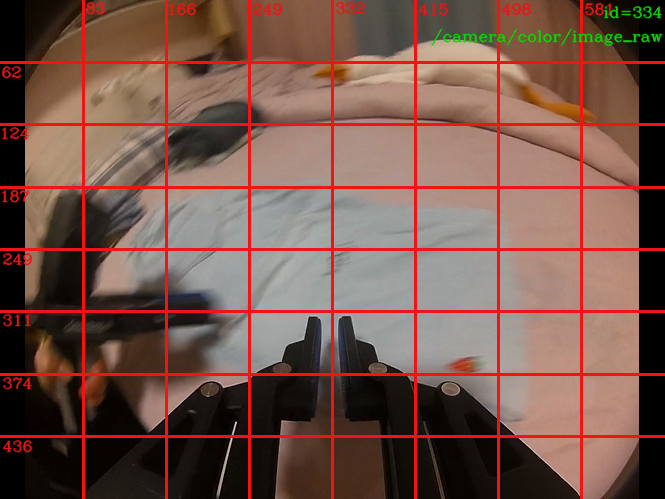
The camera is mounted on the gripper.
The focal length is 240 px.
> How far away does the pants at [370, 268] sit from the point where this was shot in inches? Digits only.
7.5
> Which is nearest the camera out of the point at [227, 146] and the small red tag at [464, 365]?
small red tag at [464, 365]
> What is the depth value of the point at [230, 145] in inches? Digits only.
17.9
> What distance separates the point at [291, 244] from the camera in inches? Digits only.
8.8
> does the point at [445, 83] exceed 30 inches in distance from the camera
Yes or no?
no
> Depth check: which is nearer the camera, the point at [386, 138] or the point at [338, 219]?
point at [338, 219]
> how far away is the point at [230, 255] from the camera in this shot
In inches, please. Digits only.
9.1
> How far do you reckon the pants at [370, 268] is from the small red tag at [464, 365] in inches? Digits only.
4.2
